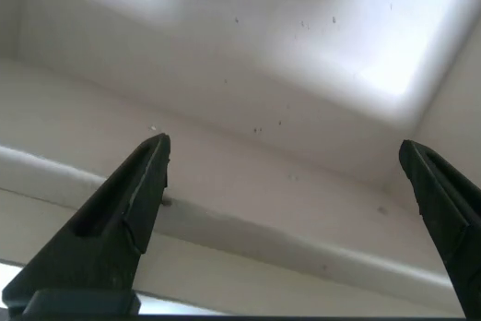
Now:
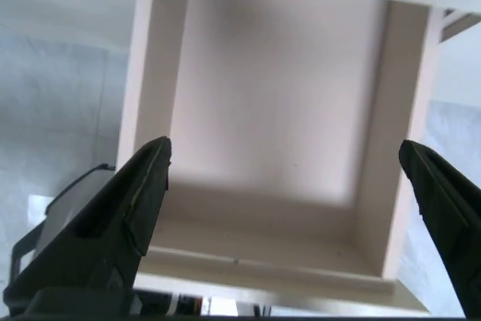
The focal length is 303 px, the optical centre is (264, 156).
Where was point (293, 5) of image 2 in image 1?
out of view
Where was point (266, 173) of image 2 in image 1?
[240, 79]
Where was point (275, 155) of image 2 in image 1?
[267, 45]
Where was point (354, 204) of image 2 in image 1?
[377, 168]
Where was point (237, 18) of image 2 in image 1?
out of view
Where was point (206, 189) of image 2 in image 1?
[111, 82]
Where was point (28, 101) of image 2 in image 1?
out of view
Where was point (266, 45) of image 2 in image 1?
out of view
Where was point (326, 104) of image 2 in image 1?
out of view
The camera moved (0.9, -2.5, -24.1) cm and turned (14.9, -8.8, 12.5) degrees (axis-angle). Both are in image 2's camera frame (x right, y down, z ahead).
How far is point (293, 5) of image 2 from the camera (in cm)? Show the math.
Match in image 1: out of view, so can't triangulate
Depth ≈ 47.9 cm
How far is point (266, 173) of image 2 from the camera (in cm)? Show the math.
Match in image 1: (240, 79)
Lens distortion: small
Without the rotation = (240, 79) rotated by (-14.9, 8.8, -12.5) degrees = (279, 161)
Disparity in x = 279 − 266 = 13 px
Pixels from centre = 279 − 264 = 15 px
Depth = (focal length × move right − pixels from centre × move ahead) / disparity = (303 × 0.9 − 15 × (-24.1)) / 13 = (272.7 − (-361.5)) / 13 = 634.2 / 13 = 48.8 cm
